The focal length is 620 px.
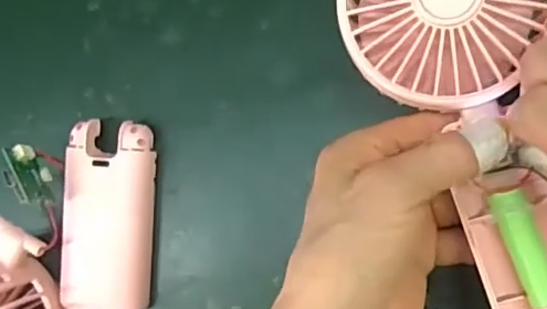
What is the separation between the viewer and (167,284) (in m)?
0.322

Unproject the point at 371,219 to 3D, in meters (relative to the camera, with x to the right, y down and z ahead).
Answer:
(0.035, 0.023, 0.217)

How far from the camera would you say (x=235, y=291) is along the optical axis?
1.005 ft

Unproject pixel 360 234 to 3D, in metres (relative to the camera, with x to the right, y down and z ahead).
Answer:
(0.031, 0.028, 0.217)

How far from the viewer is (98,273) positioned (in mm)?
313

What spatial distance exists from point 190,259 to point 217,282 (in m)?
0.019

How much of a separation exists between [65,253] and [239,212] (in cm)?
9.1

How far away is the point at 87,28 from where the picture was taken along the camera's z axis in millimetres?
335

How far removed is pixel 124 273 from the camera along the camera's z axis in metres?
0.312

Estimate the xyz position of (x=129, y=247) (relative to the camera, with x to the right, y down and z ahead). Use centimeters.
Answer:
(-7.1, 4.6, 31.2)

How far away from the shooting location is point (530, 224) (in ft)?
0.790

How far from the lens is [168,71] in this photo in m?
0.322

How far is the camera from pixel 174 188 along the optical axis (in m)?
0.324

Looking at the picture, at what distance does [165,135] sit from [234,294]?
0.087 metres

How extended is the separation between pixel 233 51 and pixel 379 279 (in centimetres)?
14.5

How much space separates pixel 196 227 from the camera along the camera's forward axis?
0.317m

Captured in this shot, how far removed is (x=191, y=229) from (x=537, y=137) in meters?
0.175
